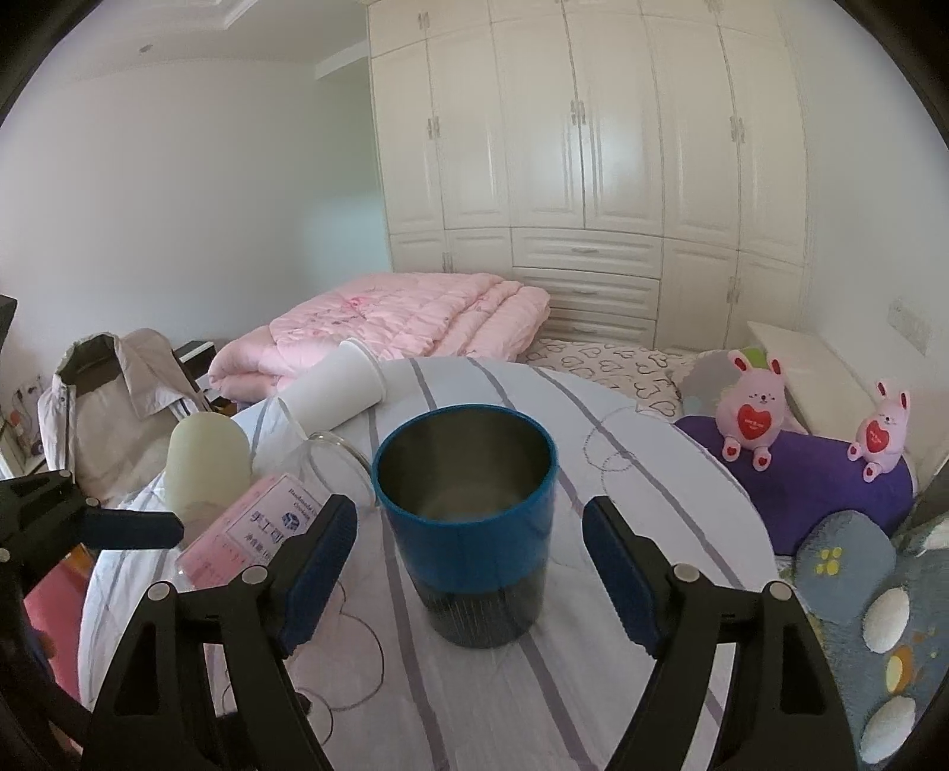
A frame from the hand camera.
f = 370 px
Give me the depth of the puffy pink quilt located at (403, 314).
About 1127mm
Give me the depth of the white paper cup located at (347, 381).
About 317mm
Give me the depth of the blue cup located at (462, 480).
About 157mm
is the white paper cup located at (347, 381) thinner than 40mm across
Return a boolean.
False
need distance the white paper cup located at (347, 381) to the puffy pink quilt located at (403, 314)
About 859mm
